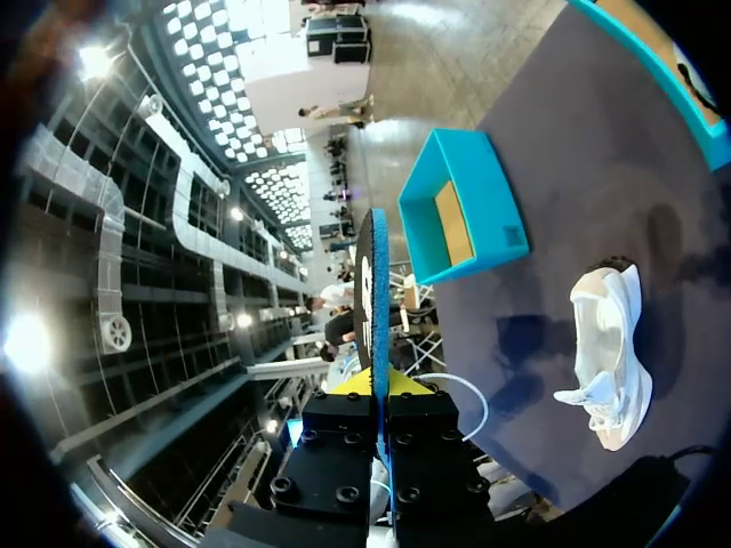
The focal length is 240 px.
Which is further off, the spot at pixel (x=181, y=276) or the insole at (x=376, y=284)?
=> The spot at pixel (x=181, y=276) is more distant.
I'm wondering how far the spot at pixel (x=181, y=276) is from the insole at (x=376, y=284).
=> roughly 589.2 cm
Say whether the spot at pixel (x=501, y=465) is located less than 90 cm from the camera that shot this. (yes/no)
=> yes
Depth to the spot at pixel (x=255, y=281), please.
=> The camera is 694.0 cm from the spot at pixel (x=255, y=281).
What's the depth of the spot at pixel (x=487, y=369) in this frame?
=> Depth: 64.0 cm.
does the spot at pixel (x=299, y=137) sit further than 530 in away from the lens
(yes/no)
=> no
